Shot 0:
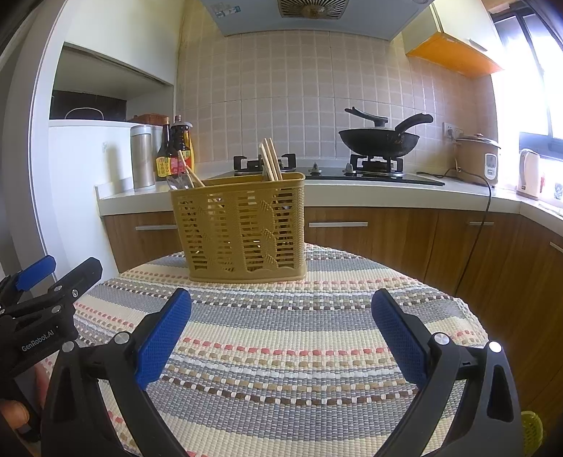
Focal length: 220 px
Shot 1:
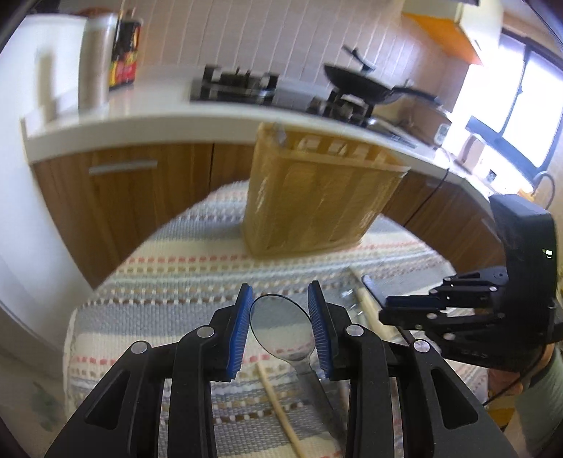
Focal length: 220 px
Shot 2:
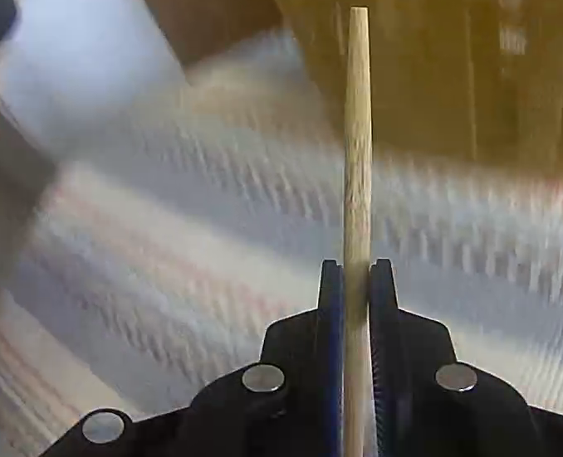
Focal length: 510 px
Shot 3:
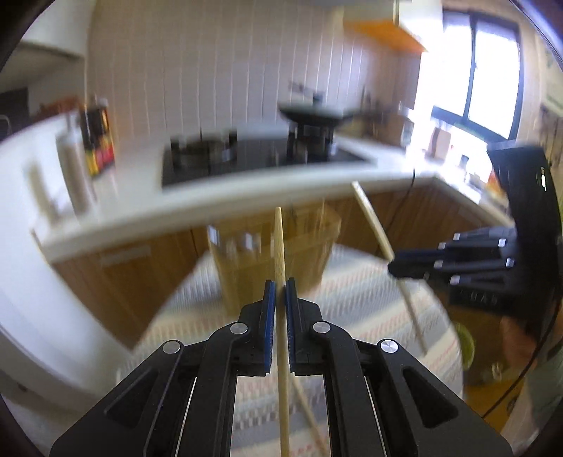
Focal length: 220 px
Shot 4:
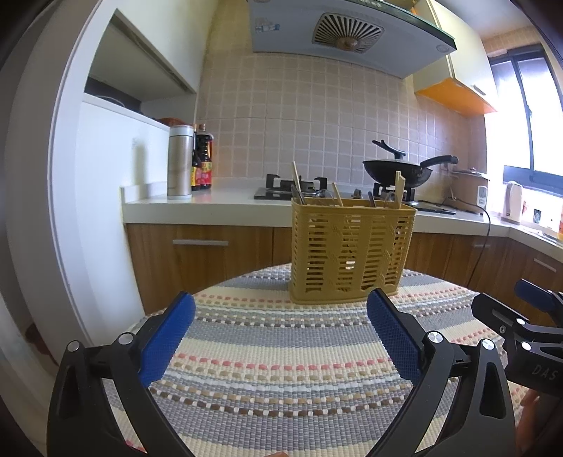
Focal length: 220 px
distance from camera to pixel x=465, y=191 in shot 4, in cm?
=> 87.8 cm
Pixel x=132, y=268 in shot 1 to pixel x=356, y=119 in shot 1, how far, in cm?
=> 72.5 cm
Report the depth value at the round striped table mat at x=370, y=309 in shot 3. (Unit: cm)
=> 36.4 cm
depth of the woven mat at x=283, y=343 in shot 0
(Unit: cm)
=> 20.9 cm
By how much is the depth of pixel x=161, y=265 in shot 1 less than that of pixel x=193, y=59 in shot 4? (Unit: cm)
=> 49.0 cm
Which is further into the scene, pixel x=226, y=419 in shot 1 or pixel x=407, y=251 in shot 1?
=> pixel x=407, y=251 in shot 1
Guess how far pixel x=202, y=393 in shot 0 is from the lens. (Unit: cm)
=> 15.0 cm
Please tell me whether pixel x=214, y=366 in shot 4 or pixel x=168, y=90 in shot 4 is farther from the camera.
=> pixel x=168, y=90 in shot 4
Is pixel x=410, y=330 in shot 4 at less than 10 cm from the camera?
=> yes
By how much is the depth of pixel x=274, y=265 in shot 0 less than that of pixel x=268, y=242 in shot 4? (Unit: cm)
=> 19.7 cm
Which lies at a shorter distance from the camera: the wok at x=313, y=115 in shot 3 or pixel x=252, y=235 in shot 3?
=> pixel x=252, y=235 in shot 3
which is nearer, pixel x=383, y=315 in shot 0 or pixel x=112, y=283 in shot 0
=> pixel x=383, y=315 in shot 0
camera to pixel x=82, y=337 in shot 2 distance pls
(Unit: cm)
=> 33.4 cm
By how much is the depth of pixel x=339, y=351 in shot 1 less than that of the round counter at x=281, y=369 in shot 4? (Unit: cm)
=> 11.9 cm
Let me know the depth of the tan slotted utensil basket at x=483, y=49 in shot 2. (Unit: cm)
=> 21.6 cm
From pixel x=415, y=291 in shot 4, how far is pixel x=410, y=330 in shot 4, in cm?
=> 31.9 cm
